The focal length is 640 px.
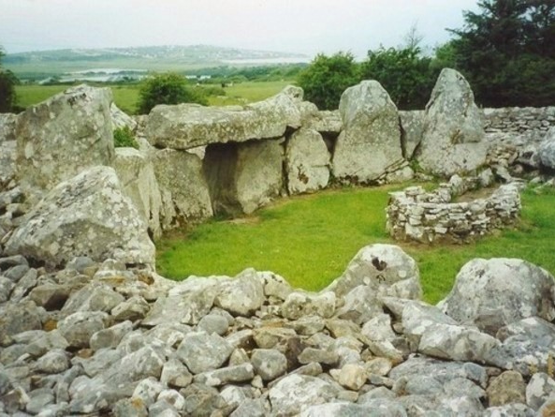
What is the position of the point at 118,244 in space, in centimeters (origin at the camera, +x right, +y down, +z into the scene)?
(-193, 43, 772)

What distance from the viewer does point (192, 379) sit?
427 cm

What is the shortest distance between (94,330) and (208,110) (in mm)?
12038

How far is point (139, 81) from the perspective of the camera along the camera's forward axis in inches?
1333

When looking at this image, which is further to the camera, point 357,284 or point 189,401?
point 357,284

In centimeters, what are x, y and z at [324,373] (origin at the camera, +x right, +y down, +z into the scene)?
(32, 112, 434)

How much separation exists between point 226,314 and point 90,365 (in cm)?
124

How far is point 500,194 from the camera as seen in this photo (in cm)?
1507

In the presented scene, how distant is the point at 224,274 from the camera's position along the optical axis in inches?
471

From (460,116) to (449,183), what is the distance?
12.2 ft

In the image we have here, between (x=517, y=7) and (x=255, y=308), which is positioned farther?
(x=517, y=7)

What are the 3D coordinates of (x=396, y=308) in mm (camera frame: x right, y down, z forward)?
(997, 840, 5347)

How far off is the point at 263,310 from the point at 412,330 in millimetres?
1522

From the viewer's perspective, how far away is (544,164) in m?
19.9

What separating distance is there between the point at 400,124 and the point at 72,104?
496 inches

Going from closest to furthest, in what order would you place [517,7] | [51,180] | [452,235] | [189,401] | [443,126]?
1. [189,401]
2. [51,180]
3. [452,235]
4. [443,126]
5. [517,7]

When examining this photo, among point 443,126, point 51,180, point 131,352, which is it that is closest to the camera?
point 131,352

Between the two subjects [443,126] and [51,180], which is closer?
[51,180]

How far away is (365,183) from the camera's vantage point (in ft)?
67.4

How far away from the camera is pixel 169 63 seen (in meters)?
41.6

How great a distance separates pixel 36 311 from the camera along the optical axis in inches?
220

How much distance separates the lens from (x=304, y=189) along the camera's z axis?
19593 millimetres

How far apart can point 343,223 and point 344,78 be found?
1654 cm
